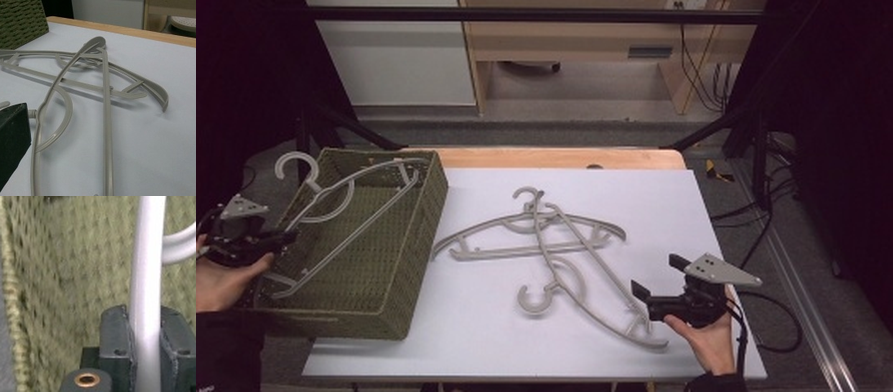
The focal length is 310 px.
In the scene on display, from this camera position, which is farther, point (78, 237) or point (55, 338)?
point (78, 237)

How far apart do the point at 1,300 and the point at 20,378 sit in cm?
100.1

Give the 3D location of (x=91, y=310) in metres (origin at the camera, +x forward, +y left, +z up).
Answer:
(0.261, 0.005, -0.014)

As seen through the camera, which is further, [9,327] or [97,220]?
[97,220]

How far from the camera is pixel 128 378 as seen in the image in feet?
0.26

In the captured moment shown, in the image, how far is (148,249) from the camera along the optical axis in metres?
0.10

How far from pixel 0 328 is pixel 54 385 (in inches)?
36.37

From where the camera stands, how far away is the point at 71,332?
0.775 feet

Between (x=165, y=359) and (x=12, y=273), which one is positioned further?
(x=12, y=273)

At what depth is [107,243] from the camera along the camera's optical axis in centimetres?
28.9

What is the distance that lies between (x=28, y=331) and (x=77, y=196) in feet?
0.72

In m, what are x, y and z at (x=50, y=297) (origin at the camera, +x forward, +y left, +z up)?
(0.211, 0.032, -0.003)

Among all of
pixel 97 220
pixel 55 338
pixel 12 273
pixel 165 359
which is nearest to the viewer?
pixel 165 359

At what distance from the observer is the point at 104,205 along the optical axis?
31.1cm

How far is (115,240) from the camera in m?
0.29

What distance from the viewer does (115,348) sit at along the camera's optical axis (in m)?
0.08

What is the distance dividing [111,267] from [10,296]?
5.70 inches

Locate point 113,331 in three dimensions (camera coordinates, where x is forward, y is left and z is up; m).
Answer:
(0.091, -0.004, -0.011)

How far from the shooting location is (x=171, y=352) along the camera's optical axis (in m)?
0.08

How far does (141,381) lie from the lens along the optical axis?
0.09 m

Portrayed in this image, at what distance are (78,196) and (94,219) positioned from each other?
3.7 cm

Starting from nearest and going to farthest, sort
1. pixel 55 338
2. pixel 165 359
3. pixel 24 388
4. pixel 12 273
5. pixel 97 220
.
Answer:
pixel 165 359 → pixel 24 388 → pixel 12 273 → pixel 55 338 → pixel 97 220

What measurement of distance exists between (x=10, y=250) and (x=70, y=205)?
0.584ft
